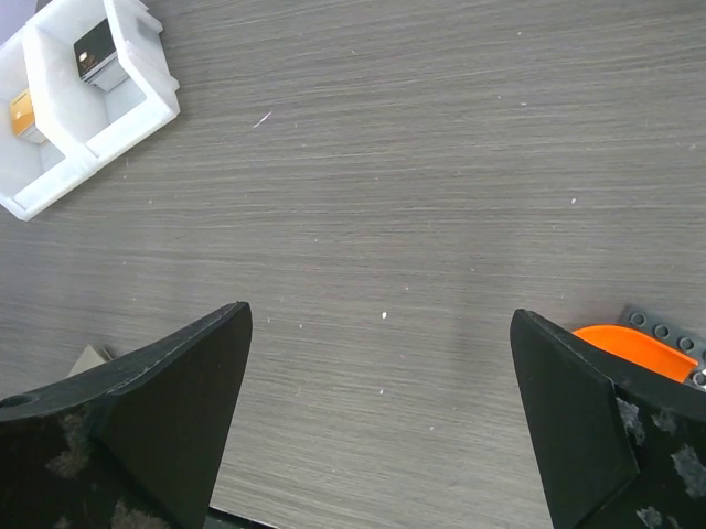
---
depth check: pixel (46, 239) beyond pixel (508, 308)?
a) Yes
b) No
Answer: a
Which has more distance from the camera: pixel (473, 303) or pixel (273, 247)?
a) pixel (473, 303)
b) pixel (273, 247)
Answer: b
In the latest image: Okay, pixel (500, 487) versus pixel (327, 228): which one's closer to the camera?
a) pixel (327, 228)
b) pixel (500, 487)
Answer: b
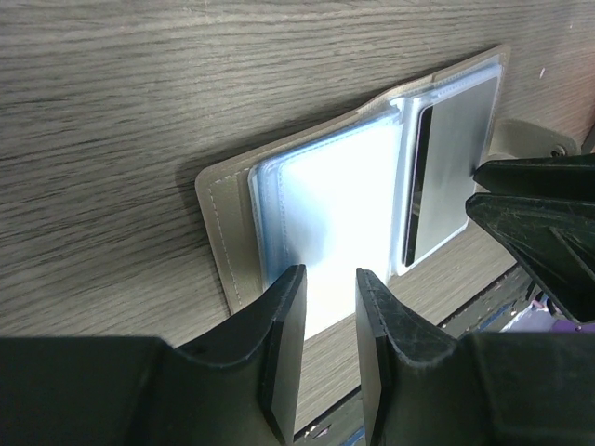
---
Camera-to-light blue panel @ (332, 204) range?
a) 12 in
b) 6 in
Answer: b
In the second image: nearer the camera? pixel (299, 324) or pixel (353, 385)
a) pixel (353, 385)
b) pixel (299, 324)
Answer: b
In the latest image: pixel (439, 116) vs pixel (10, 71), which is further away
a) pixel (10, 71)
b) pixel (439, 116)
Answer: b
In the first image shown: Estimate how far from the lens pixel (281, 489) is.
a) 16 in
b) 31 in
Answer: a
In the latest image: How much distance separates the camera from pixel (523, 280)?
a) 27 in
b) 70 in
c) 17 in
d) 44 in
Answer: c
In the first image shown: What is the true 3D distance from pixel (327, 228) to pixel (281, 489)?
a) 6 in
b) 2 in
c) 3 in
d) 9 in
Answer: d
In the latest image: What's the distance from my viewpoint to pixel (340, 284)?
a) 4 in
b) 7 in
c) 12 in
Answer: b
